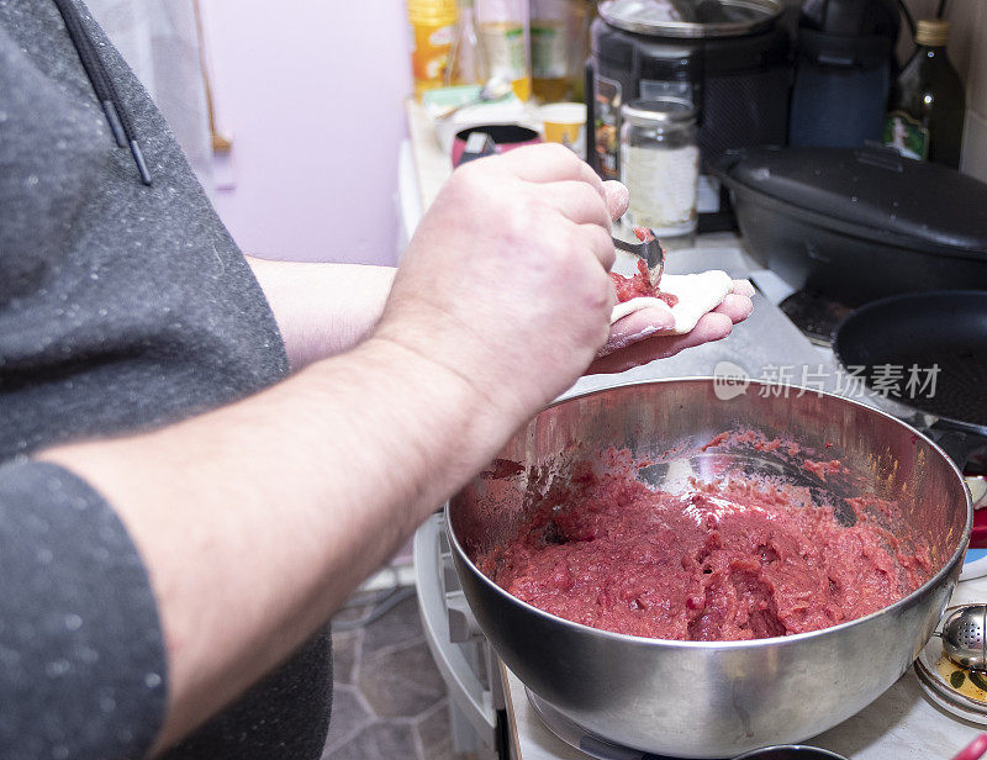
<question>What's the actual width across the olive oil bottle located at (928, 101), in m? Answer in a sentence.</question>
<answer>It measures about 0.08 m.</answer>
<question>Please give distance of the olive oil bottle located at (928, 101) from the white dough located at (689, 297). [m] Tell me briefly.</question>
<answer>Close to 0.59 m.</answer>
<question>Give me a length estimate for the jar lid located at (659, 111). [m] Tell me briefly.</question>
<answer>Approximately 0.08 m.</answer>
